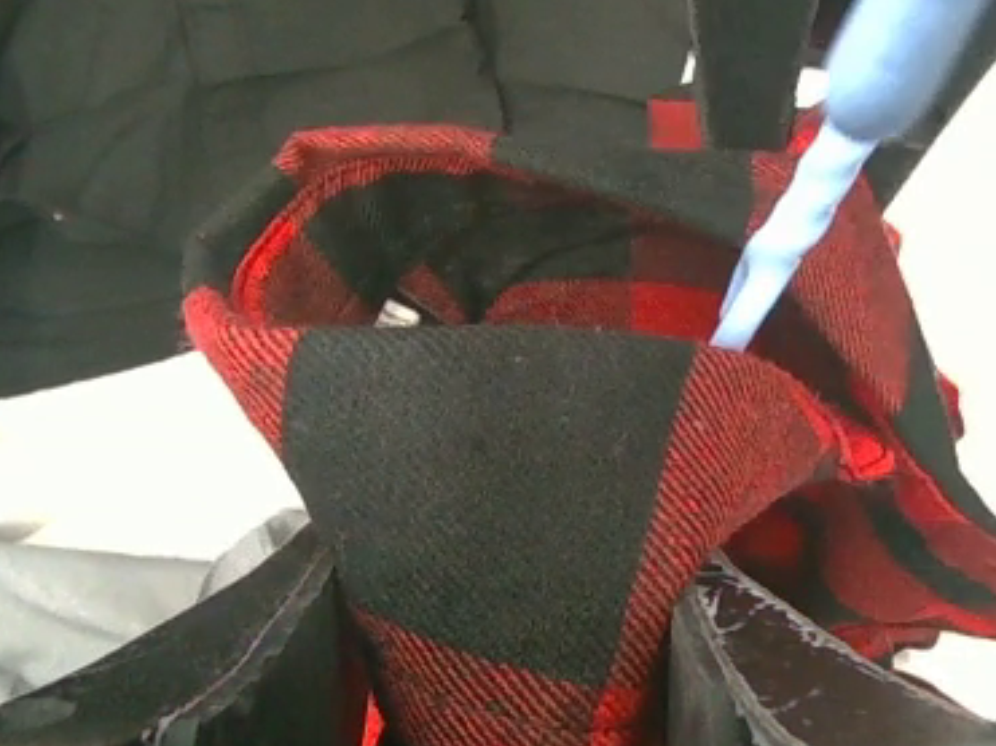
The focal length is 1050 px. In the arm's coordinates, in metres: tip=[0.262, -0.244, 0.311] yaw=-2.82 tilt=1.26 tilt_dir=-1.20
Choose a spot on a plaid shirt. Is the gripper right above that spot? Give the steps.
Plaid shirt: at (524, 465)
Spot straight below the gripper: (506, 514)
Error right in the picture ≈ 0.011 m
Error up in the picture ≈ -0.006 m (as if seen from straight overhead; perspective puts the point's pixel above the landing spot)
Picture right, in the arm's axes = (cos(yaw), sin(yaw)) = (cos(-2.82), sin(-2.82)) = (-0.949, -0.316)
Picture up, in the arm's axes = (-sin(yaw), cos(yaw)) = (0.316, -0.949)
Move = error right × picture right + error up × picture up = 0.011 × (-0.949, -0.316) + (-0.006) × (0.316, -0.949) = (-0.012, 0.002) m
New position = tip + move = (0.262, -0.244) + (-0.012, 0.002) = (0.250, -0.242) m
Distance to move = √((-0.012)² + 0.002²) = 0.012 m
Lined up (within 0.02 m)? 0.012 < 0.02, so yes
